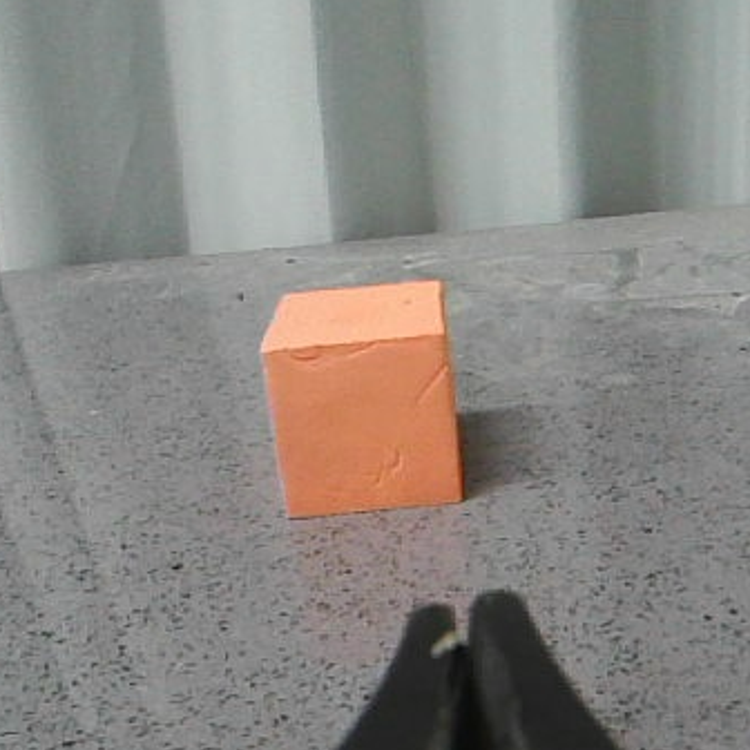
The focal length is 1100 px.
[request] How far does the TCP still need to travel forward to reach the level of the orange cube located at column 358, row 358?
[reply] Approx. 236 millimeters.
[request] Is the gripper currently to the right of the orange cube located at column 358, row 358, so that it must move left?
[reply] Yep.
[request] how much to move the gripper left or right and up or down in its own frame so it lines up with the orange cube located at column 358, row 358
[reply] Left by 38 millimeters, down by 46 millimeters.
